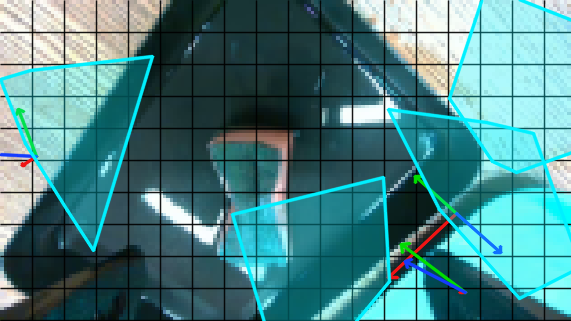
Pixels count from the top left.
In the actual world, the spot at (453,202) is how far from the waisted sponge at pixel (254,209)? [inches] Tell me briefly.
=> Roughly 5 in in a straight line.
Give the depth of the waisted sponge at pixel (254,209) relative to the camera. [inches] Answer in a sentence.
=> The waisted sponge at pixel (254,209) sits about 7 in away.
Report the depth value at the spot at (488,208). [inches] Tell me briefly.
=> Approximately 8 in.
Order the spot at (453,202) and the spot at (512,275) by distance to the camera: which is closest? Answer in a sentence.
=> The spot at (453,202) is closer to the camera.
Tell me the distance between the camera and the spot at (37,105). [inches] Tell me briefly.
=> 8 in or so.
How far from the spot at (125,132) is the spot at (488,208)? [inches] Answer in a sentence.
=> They're about 10 in apart.
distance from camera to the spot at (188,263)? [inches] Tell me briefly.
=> 9 in or so.
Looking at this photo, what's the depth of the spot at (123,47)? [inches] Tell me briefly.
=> 7 in or so.
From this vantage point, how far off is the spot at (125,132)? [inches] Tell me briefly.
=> About 8 in.
